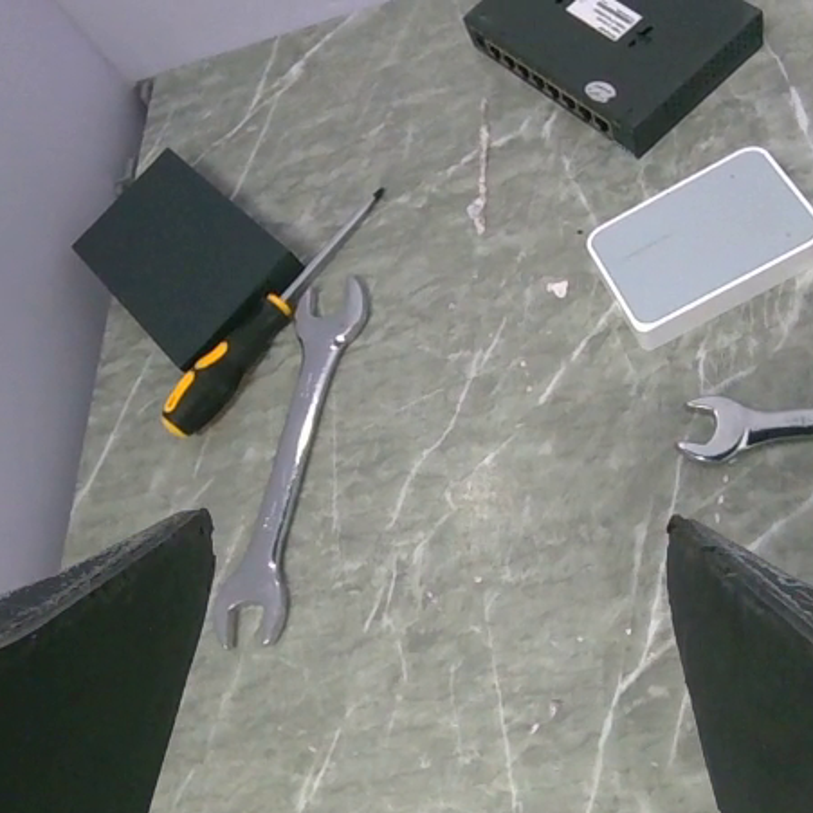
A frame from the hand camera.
In the robot's view, is the white box at 718,238 narrower than 0.2 meters?
A: Yes B: No
A
Find the white box at 718,238 in the image. Is the black box at 188,262 to the right or left of it?
A: right B: left
B
